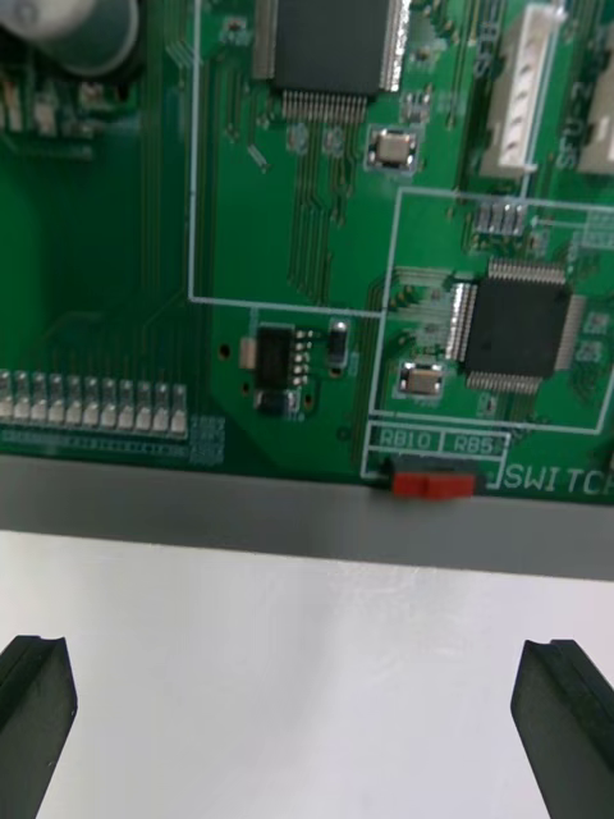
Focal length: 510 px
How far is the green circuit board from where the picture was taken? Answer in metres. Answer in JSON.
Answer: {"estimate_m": 0.052}
